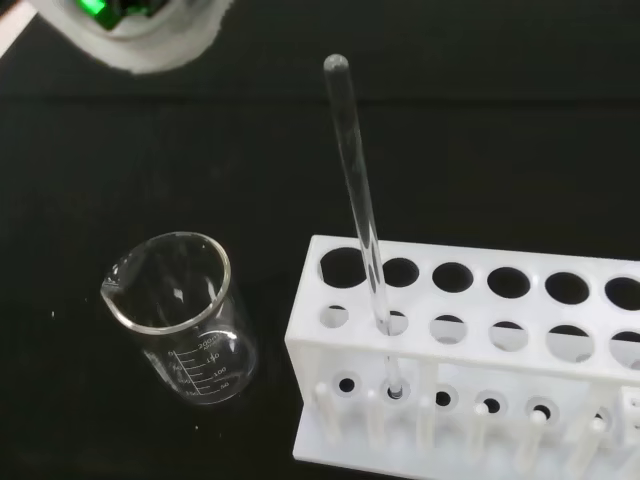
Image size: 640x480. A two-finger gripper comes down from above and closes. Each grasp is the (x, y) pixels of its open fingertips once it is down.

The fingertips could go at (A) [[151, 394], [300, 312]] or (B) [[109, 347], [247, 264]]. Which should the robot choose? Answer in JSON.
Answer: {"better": "B", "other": "slips"}

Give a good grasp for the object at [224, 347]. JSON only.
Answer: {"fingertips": [[109, 347], [252, 272]]}

